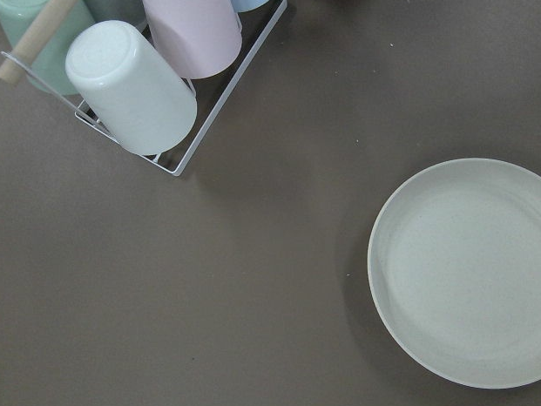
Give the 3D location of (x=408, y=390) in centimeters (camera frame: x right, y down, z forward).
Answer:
(12.4, 16.9, 36.4)

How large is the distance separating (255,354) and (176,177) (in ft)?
0.630

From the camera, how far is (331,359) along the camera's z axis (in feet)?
1.229

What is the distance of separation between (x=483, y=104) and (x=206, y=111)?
0.922 feet

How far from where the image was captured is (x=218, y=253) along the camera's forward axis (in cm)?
40.1

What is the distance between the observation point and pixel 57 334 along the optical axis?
40.0 centimetres

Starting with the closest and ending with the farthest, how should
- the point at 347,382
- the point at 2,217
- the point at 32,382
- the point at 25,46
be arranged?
the point at 25,46 → the point at 347,382 → the point at 32,382 → the point at 2,217

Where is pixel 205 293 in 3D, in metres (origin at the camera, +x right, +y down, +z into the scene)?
(-0.064, 0.088, 0.395)

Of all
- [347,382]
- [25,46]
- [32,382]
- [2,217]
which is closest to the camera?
[25,46]

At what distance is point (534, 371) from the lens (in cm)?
34.2

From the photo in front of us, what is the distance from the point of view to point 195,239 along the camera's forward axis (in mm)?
405

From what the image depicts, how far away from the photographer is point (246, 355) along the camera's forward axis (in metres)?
0.381

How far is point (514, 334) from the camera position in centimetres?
36.0

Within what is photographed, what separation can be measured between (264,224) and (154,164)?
0.419ft

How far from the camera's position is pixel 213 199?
0.411m

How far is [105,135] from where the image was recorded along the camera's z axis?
0.427m

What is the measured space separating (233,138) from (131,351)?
0.233m

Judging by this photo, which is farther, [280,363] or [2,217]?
[2,217]

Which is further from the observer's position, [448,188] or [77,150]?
[77,150]

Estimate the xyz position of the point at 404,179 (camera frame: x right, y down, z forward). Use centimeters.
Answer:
(13.2, -2.4, 39.9)

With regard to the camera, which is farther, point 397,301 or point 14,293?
point 14,293

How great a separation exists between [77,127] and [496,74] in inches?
17.35

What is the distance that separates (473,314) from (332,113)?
0.233 m
